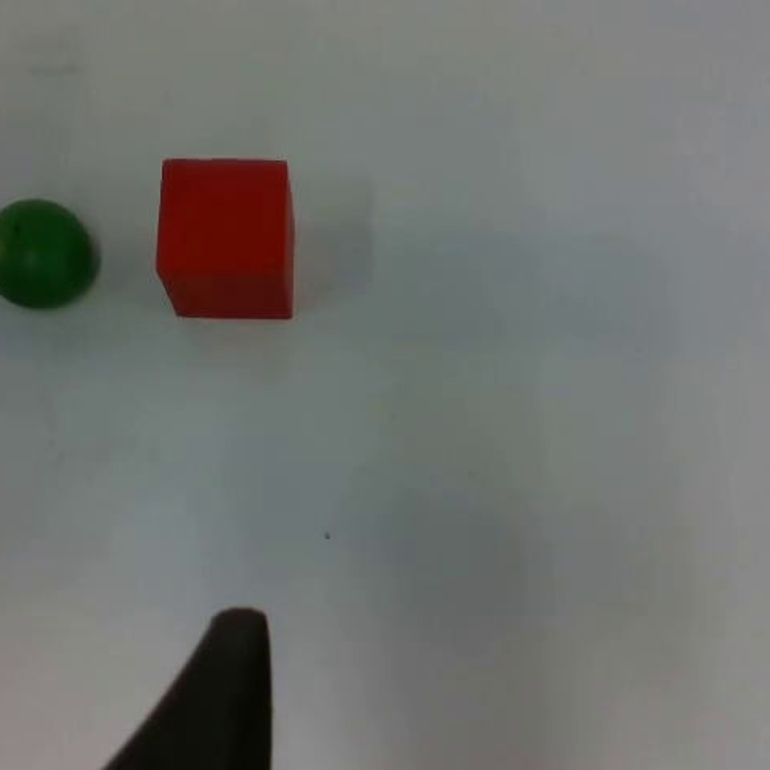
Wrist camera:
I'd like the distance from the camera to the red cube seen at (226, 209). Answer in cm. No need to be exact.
36

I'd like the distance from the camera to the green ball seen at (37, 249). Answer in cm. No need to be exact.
38

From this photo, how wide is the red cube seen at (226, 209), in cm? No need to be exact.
5

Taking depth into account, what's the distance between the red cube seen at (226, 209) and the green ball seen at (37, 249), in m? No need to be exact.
0.08

